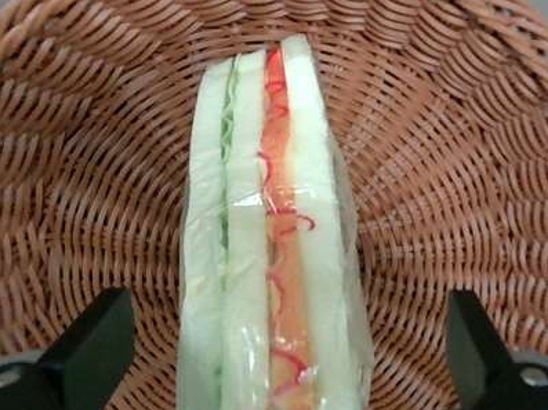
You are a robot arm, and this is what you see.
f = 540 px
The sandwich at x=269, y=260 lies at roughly 155 millimetres from the camera.
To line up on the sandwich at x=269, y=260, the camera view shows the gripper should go up.
